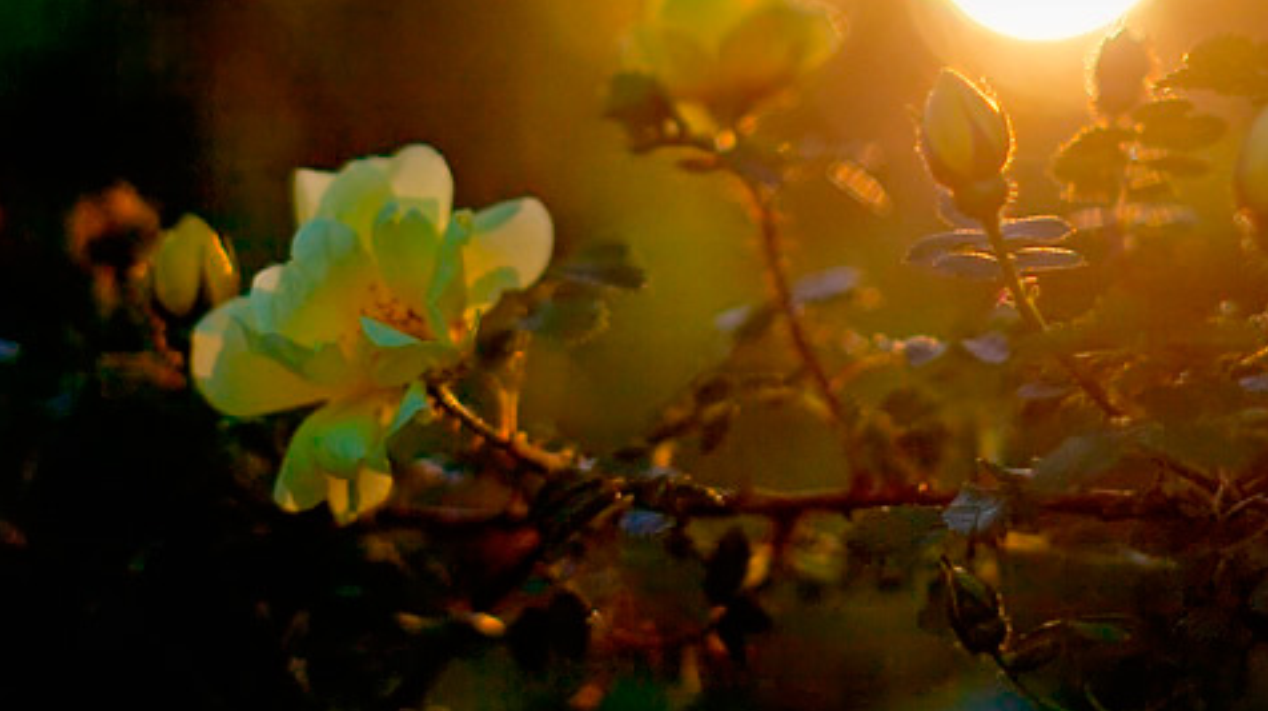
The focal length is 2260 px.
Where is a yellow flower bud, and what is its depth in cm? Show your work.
Location: (731, 35)
Edge pixels: (627, 46), (840, 25)
Size in the image = sqrt((840 - 627)**2 + (46 - 25)**2) = 214 px
Actual size ~ 2.8 cm
Distance = focal length * actual size / size in the image = 2260 * 2.8 / 214 = 29.6 cm
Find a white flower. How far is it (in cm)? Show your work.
Location: (363, 315)
Edge pixels: (278, 501), (451, 185)
Size in the image = sqrt((451 - 278)**2 + (501 - 185)**2) = 360 px
Actual size ~ 4.9 cm
Distance = focal length * actual size / size in the image = 2260 * 4.9 / 360 = 30.8 cm
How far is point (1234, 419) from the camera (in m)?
0.290
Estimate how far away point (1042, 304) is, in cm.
30.7
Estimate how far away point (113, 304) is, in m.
0.346
